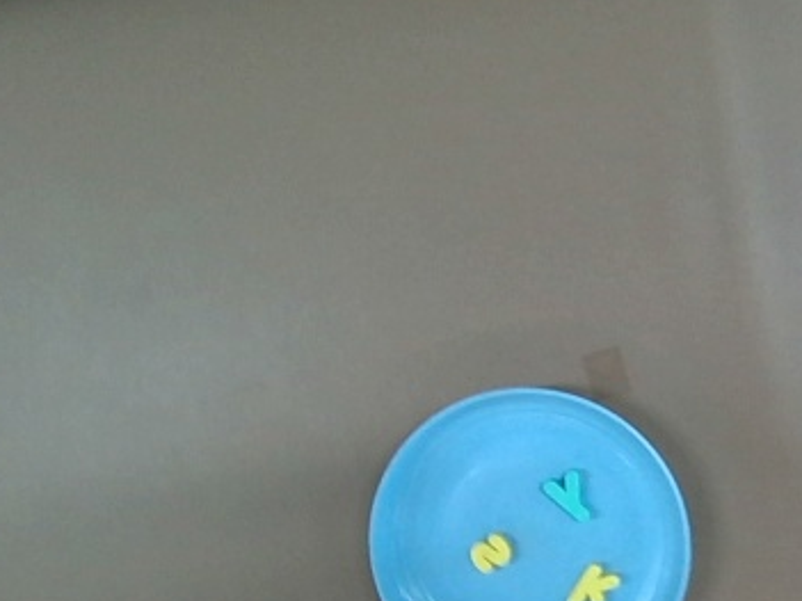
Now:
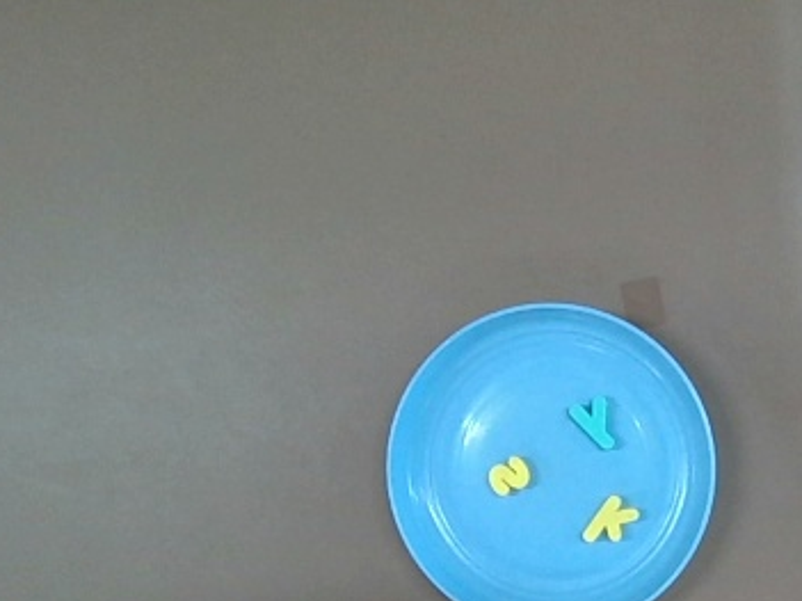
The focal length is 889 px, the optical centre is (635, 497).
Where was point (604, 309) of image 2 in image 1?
[568, 382]
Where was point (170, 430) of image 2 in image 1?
[154, 528]
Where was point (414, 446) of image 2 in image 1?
[395, 533]
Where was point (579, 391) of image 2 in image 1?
[551, 467]
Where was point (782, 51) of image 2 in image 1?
[728, 107]
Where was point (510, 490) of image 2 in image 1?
[492, 566]
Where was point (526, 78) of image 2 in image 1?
[469, 153]
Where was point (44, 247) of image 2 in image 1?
[3, 357]
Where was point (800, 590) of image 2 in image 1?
out of view
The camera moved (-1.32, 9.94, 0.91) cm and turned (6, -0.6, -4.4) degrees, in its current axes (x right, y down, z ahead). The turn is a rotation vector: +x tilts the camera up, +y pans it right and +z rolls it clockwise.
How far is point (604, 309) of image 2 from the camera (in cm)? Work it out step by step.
Same point in image 1: (568, 382)
Lens distortion: small
With the camera's turn undone = (568, 382) rotated by (-6, 0.6, 4.4) degrees = (583, 471)
Shift in y = 471 − 309 = 162 px
Pixels from centre = 471 − 497 = -26 px
Depth = (focal length × move down − pixels from centre × move ahead) / shift = (889 × 9.94 − (-26) × 0.91) / 162 = (8836.66 − (-23.66)) / 162 = 8860.32 / 162 = 54.7 cm
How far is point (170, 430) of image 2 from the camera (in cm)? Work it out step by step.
Same point in image 1: (154, 528)
Lens distortion: small
With the camera's turn undone = (154, 528) rotated by (-6, 0.6, 4.4) degrees = (158, 584)
Shift in y = 584 − 430 = 154 px
Pixels from centre = 584 − 497 = 87 px
Depth = (focal length × move down − pixels from centre × move ahead) / shift = (889 × 9.94 − 87 × 0.91) / 154 = (8836.66 − 79.17) / 154 = 8757.49 / 154 = 56.9 cm
